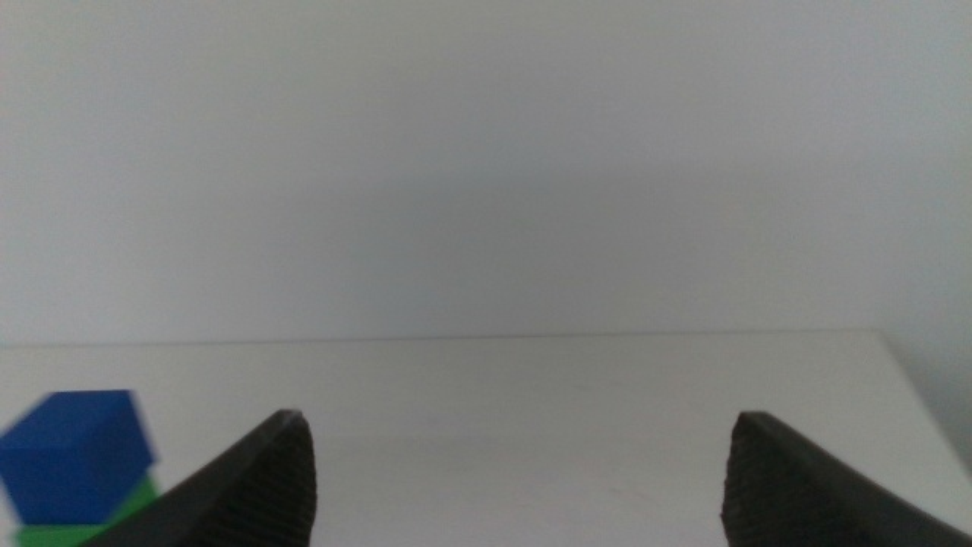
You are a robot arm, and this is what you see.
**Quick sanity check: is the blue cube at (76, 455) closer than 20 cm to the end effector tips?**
no

